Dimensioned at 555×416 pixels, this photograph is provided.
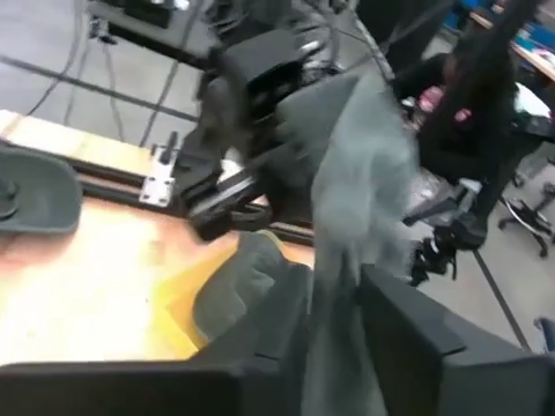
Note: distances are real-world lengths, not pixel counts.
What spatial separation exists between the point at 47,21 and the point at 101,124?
1.164 meters

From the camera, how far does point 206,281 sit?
62.0 cm

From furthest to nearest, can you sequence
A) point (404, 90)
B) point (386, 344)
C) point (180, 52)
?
1. point (404, 90)
2. point (180, 52)
3. point (386, 344)

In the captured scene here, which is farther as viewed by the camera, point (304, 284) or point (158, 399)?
point (304, 284)

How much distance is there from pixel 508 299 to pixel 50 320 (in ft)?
8.671

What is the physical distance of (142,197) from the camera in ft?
2.337

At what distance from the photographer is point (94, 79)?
8.006ft

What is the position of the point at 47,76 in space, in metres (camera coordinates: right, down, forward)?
(-1.370, -0.785, 2.293)

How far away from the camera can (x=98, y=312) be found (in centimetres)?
55.0

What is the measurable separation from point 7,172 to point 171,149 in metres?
0.300

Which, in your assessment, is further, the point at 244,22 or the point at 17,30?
the point at 17,30

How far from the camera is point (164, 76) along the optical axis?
9.140 ft

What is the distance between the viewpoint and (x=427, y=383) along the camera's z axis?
0.061m

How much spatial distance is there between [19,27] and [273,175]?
3045 mm

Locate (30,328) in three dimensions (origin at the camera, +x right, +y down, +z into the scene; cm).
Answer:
(-32.5, 16.0, 50.3)

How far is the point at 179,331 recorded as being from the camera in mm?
520

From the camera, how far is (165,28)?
0.982m

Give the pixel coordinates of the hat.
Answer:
(361, 150)
